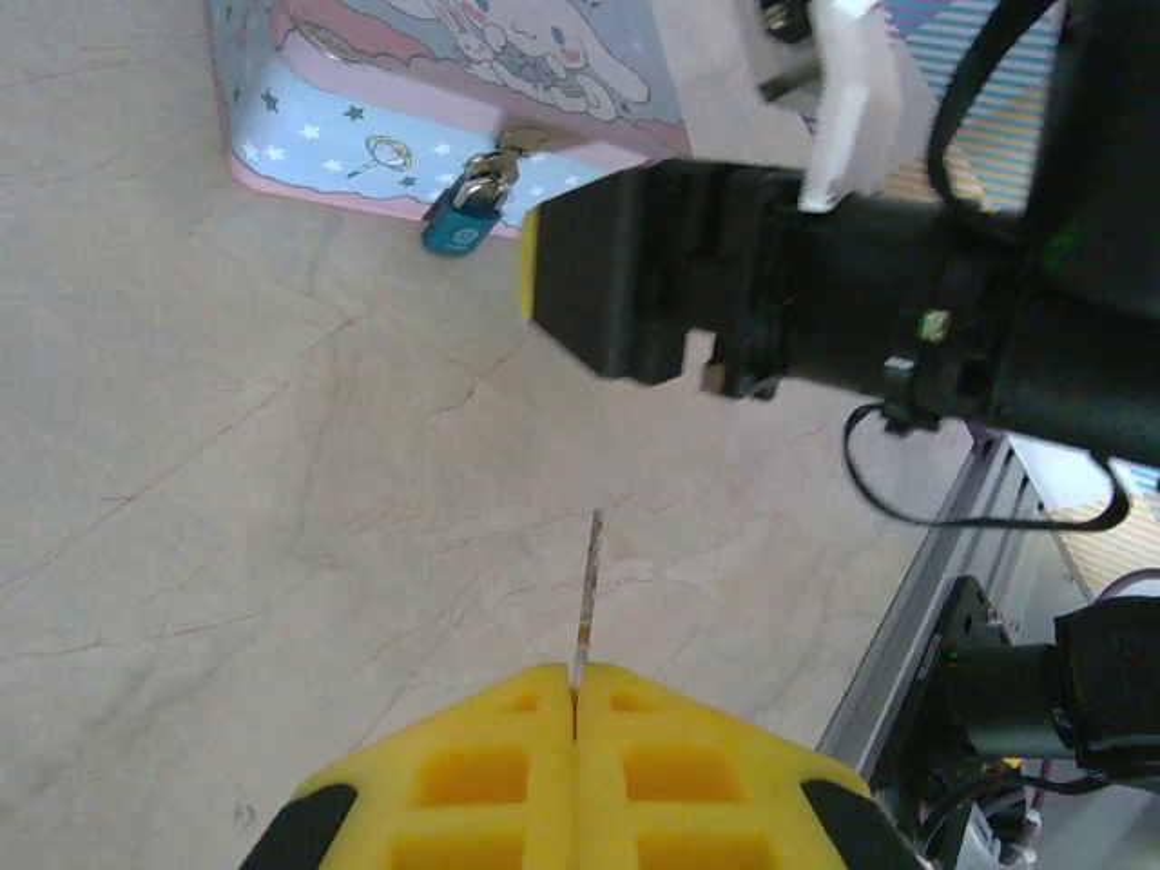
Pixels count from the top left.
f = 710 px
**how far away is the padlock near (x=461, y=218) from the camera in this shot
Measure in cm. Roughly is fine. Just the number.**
28

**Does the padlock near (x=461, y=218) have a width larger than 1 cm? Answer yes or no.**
yes

